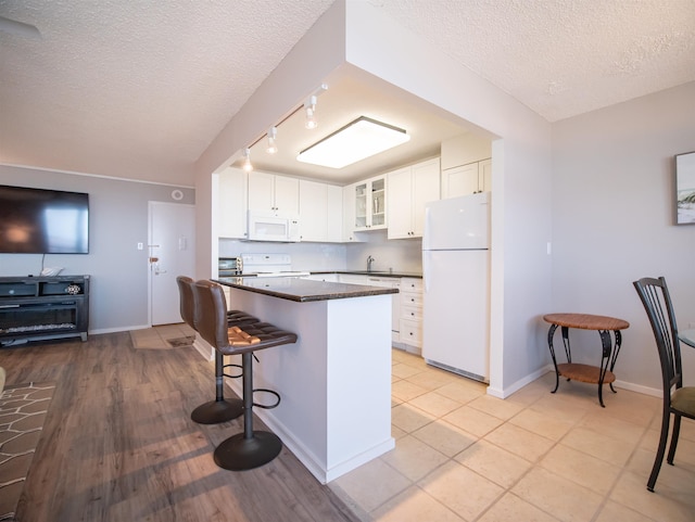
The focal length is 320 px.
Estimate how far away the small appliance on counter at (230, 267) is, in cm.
425.4
